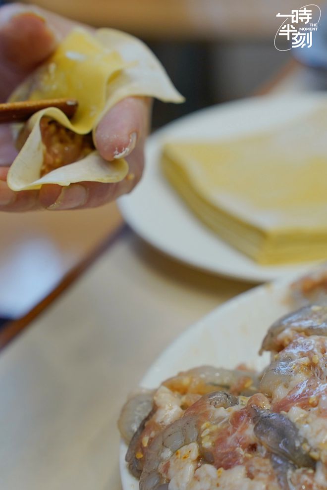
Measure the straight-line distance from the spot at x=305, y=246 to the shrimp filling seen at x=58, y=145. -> about 0.145 m
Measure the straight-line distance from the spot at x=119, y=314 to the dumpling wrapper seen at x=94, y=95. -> about 0.112 m
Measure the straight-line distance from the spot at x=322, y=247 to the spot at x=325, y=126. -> about 0.117 m
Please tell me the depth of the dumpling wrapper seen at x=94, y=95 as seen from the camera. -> about 0.353 m
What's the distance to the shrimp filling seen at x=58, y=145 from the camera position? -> about 0.347 m
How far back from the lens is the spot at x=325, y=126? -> about 0.511 m
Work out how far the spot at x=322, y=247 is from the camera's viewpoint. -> about 0.422 m
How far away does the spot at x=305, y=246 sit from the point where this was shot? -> about 0.422 m
